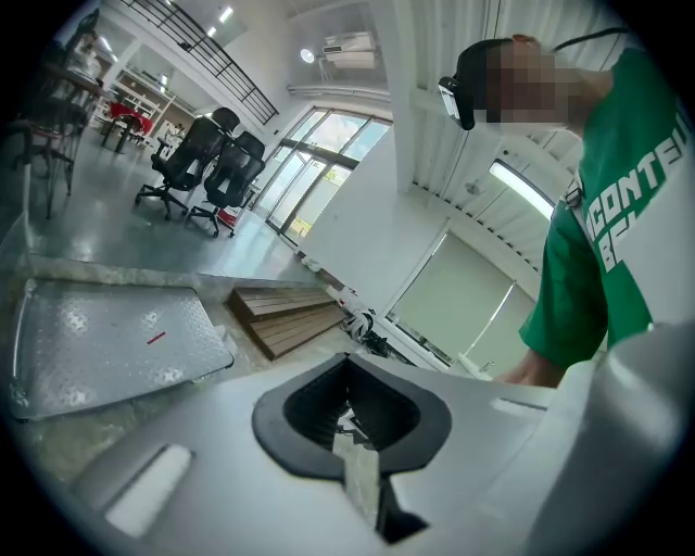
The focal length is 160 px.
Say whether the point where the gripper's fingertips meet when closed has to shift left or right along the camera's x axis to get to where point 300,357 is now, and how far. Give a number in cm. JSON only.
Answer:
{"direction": "left", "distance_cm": 44.0}

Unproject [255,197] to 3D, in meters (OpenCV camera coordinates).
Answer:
(-2.922, -2.529, 4.600)

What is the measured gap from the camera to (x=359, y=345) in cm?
240.7

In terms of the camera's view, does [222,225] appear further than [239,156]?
Yes

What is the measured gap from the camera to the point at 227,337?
1.043 meters

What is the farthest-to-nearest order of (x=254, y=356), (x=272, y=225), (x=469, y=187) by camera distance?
1. (x=272, y=225)
2. (x=469, y=187)
3. (x=254, y=356)

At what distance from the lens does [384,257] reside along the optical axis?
10.107ft

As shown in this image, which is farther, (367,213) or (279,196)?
(279,196)

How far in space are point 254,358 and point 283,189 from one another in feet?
15.558

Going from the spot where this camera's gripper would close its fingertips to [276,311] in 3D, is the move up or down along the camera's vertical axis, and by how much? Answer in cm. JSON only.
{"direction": "down", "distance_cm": 27.6}

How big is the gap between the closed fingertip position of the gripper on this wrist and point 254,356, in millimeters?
1322

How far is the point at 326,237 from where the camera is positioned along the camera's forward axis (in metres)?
3.465

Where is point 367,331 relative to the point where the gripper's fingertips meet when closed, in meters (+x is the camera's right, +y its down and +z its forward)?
(0.319, 0.838, 2.420)

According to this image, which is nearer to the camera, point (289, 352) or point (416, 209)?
point (289, 352)

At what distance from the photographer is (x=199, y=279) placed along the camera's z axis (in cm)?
95.3

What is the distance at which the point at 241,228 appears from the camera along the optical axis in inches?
99.01

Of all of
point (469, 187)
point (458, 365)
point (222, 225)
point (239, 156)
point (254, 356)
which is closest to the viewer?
point (254, 356)

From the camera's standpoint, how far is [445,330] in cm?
284.5

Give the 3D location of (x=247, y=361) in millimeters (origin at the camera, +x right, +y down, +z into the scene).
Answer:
(-713, 610, 995)

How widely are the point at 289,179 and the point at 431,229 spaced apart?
417.2 cm

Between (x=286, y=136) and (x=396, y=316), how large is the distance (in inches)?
260.33

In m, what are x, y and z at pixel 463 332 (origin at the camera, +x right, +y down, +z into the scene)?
(2.265, 1.115, 2.736)

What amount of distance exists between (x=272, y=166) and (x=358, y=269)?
15.081 ft

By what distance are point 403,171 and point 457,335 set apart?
3189mm

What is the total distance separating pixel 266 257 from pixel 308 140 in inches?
178.08

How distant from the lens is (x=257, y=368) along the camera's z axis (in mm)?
1008

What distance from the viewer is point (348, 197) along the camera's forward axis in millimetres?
3374
